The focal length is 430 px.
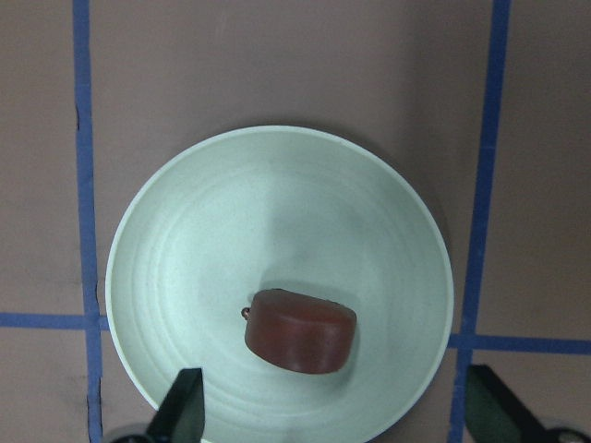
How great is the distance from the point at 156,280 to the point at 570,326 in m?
0.261

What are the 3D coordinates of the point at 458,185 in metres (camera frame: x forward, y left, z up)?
(0.257, -0.096, 0.021)

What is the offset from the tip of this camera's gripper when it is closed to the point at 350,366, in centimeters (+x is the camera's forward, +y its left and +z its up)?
(11.1, -2.1, -3.5)

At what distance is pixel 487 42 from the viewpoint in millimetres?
244

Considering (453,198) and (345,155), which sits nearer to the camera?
(345,155)

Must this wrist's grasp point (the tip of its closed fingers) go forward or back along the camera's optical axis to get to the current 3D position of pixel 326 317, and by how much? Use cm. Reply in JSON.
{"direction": "forward", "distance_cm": 6.7}

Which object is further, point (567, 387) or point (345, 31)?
point (567, 387)

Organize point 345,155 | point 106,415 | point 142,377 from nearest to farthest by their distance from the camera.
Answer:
point 345,155 < point 142,377 < point 106,415

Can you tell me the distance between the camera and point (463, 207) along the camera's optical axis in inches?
10.20

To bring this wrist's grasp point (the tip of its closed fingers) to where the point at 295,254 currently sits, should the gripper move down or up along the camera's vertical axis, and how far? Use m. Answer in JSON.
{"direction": "up", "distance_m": 0.038}

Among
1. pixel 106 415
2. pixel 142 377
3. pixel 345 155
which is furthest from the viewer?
pixel 106 415

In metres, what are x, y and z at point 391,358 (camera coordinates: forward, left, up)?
(0.265, -0.057, -0.086)

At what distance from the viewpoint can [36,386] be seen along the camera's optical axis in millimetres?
285

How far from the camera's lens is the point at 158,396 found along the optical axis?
0.258 meters

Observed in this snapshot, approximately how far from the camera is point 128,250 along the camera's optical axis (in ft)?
0.813

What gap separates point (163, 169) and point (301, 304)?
0.345 ft

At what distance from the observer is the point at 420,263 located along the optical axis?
0.825 ft

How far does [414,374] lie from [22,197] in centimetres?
26.4

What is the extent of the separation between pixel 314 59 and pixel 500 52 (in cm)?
10.7

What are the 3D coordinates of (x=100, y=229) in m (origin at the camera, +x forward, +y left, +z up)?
(0.267, 0.125, -0.005)

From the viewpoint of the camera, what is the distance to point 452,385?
27.7cm

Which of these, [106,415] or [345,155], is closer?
[345,155]

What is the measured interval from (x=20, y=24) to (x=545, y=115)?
0.312 meters

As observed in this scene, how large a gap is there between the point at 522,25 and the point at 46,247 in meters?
0.316

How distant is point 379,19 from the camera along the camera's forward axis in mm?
244

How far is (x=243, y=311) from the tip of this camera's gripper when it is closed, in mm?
107

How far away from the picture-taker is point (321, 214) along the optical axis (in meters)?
0.259
